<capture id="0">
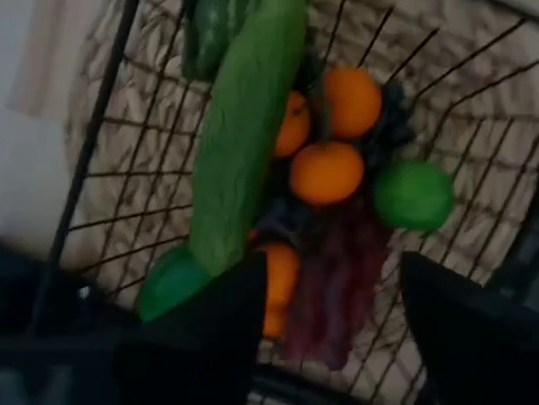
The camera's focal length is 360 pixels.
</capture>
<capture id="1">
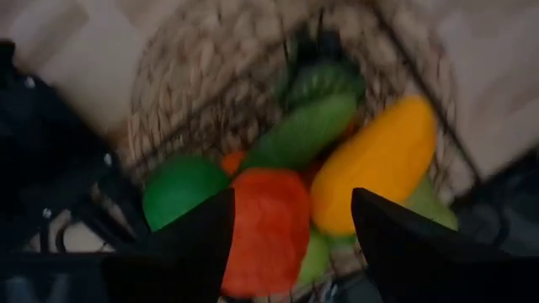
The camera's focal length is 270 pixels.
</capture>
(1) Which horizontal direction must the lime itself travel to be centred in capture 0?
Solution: Left.
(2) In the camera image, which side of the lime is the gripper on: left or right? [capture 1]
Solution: Right.
